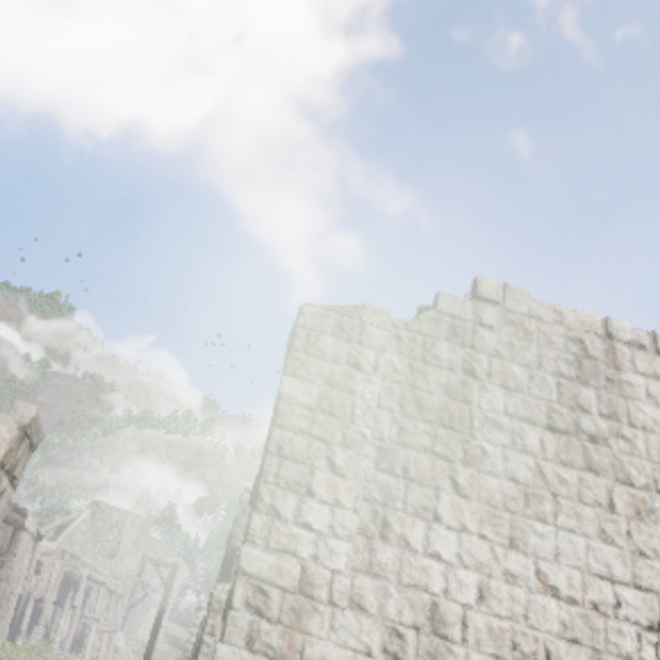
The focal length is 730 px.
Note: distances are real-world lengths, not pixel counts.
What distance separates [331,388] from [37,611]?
44.3 m

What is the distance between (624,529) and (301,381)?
4619mm

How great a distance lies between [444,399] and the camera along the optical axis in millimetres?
10878

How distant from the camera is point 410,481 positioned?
10.4 meters

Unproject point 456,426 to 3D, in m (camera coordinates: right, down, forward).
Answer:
(1.67, 1.23, 10.76)

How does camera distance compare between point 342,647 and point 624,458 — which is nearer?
point 342,647

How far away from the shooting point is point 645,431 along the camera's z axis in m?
11.3

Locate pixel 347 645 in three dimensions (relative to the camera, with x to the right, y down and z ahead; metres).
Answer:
(0.12, 3.60, 9.49)

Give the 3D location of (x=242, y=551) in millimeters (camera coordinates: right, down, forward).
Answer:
(-1116, 2577, 9305)

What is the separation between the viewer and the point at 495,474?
1064 cm

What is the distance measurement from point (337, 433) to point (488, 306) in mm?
3287

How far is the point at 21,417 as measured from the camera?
10.0 metres

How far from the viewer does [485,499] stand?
10499mm

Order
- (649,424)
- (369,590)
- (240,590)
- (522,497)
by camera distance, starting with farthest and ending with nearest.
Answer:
(649,424), (522,497), (369,590), (240,590)

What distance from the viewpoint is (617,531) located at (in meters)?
10.7

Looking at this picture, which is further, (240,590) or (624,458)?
(624,458)

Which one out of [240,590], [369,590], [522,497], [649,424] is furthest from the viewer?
[649,424]

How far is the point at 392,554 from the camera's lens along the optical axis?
998 centimetres

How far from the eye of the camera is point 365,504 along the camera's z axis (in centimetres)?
1012

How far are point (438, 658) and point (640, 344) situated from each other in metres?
5.46

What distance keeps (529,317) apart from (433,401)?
218 cm

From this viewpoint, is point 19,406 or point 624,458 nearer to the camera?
point 19,406

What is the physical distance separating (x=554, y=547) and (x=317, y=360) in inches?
149
